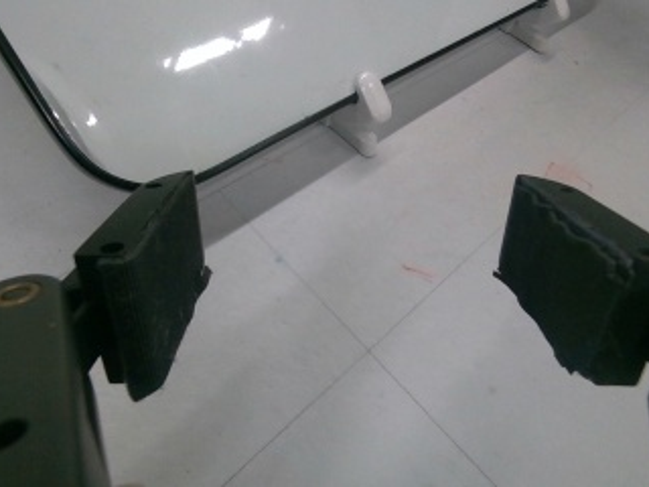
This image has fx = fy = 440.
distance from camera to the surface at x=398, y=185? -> 8.3 inches
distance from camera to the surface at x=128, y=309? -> 2.9 inches
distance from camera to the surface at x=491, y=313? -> 7.1 inches
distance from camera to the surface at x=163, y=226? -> 3.4 inches
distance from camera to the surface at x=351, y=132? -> 8.3 inches
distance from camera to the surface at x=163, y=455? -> 5.3 inches
